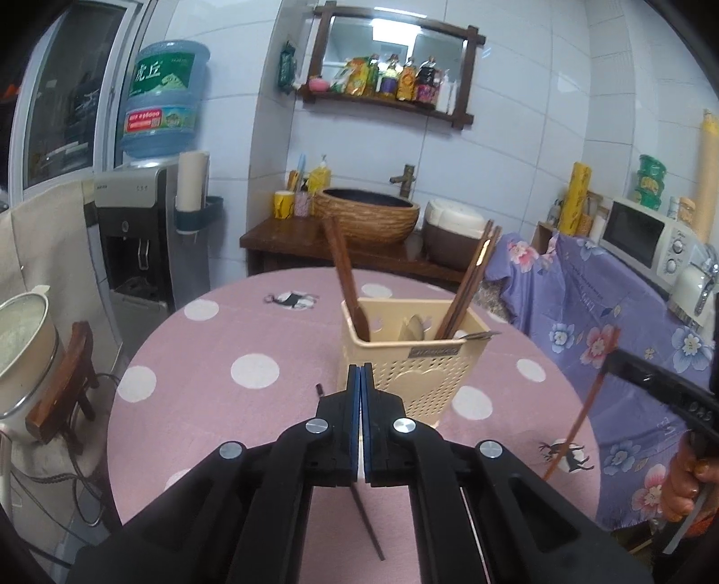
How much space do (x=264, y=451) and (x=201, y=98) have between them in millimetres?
1007

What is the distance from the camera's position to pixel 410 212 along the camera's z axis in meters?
0.865

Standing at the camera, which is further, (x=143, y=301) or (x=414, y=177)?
(x=414, y=177)

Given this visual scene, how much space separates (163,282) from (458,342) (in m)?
0.826

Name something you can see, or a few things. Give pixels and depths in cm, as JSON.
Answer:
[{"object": "thin dark stick", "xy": [367, 524], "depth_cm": 20.5}]

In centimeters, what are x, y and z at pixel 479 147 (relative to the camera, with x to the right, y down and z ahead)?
(54.8, -71.0, 104.0)

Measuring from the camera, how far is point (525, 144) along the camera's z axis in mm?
998

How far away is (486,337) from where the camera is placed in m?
0.244

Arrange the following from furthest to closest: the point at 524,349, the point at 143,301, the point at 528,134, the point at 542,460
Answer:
the point at 528,134
the point at 143,301
the point at 524,349
the point at 542,460

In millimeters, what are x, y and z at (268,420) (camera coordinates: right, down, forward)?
(-110, 144, 299)

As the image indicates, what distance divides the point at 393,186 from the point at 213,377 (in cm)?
109.7

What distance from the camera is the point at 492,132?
994mm

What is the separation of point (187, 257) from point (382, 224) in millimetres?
652

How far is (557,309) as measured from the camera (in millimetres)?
890

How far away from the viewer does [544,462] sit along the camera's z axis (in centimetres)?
27.1

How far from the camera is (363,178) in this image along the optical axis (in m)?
1.150

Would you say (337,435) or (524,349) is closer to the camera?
(337,435)

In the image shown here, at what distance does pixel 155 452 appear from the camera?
21.1 cm
